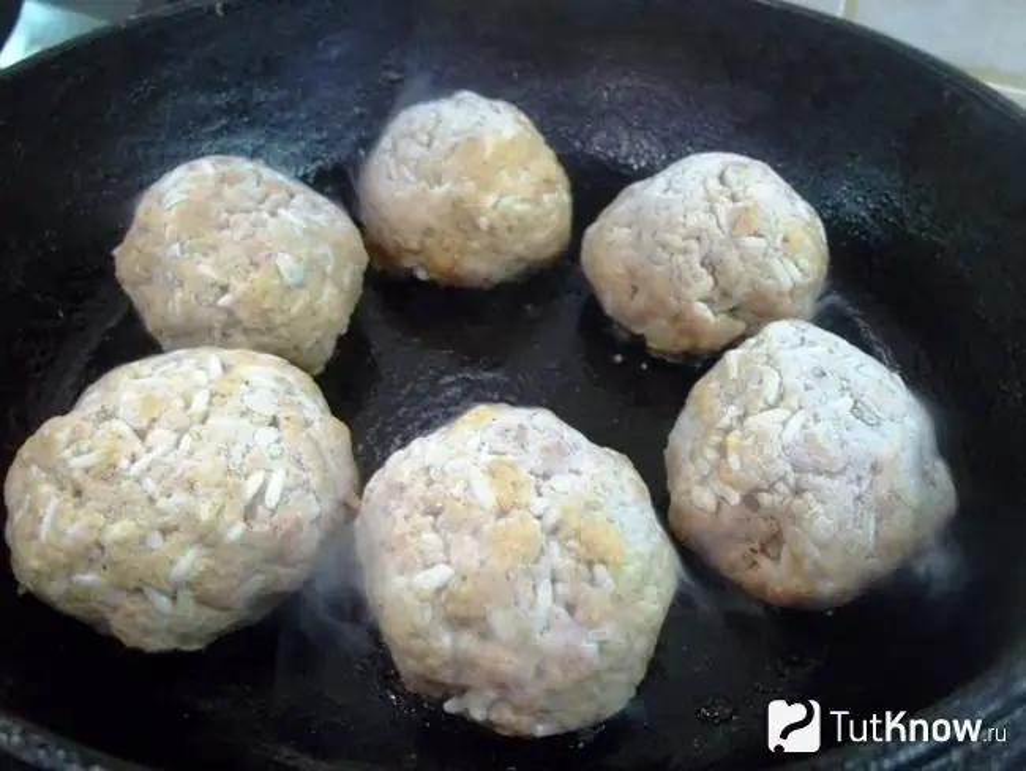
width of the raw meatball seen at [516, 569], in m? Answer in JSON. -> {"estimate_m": 0.063}
